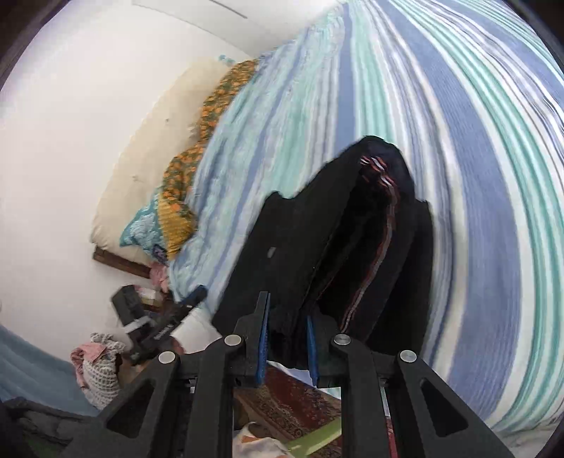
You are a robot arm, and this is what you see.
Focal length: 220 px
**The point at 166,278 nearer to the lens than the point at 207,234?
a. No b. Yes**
a

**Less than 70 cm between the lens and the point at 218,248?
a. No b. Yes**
b

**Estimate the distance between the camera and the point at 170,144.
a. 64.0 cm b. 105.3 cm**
b

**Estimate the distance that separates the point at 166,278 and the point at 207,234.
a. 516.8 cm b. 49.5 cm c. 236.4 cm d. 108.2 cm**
b

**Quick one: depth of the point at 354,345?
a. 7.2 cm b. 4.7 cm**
a

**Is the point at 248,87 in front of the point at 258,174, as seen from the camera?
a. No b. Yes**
a

